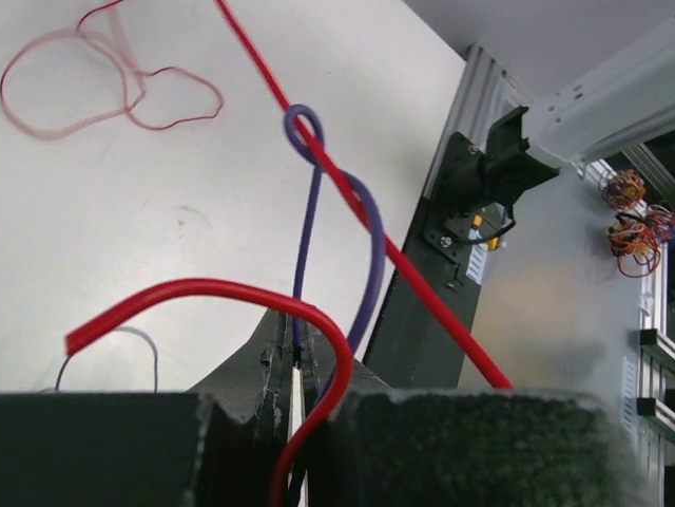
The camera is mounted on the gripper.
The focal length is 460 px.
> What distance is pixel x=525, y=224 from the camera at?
0.720 m
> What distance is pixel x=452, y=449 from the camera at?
0.031 m
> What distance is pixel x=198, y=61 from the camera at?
0.473 m
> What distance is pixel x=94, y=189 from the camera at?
0.382 m
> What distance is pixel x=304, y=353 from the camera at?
0.099 m
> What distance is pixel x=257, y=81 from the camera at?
0.508 m
